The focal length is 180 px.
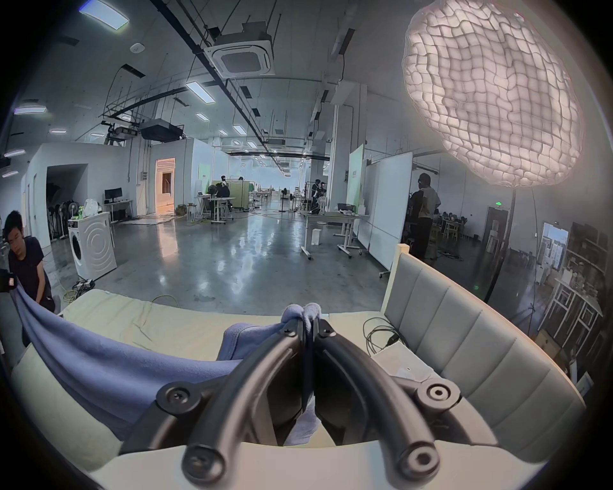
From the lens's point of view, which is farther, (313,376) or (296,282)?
(296,282)

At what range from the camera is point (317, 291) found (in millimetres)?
2038

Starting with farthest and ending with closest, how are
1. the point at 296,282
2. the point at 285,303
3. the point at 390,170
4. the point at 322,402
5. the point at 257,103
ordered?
the point at 257,103 > the point at 390,170 > the point at 296,282 > the point at 285,303 > the point at 322,402

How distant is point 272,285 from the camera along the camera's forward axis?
209.9 cm

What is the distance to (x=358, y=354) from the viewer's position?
6.6cm

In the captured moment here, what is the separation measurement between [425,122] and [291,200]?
605.4cm

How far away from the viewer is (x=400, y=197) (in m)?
2.338

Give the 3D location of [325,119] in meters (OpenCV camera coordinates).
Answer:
(0.724, -4.742, 5.803)

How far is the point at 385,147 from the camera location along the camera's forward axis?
224.33 inches

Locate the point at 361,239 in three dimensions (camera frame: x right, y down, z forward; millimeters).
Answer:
(1219, -123, 3923)

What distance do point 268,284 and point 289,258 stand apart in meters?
0.904

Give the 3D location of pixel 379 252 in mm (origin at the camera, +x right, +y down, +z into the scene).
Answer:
(1268, 130, 2981)

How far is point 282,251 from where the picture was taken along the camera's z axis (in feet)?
10.683

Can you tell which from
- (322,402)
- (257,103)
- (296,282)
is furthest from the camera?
(257,103)

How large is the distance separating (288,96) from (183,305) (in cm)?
704.0

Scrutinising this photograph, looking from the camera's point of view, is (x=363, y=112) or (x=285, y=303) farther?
(x=363, y=112)

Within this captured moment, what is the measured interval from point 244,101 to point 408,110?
630.5 centimetres

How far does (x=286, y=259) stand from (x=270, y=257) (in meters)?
0.262

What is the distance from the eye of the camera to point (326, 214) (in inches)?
120.20

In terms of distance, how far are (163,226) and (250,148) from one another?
4528 mm

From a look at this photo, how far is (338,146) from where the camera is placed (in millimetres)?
5217

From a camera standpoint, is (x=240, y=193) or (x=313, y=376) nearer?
(x=313, y=376)

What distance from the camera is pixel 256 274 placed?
2334mm
